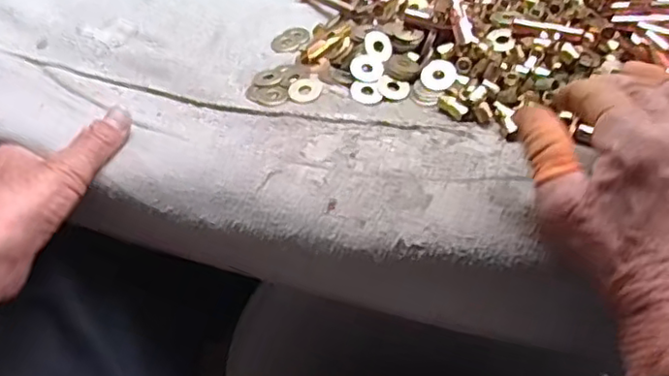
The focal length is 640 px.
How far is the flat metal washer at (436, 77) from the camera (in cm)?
41.6
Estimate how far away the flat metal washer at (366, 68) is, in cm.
42.6
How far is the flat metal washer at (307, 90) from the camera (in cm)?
42.1
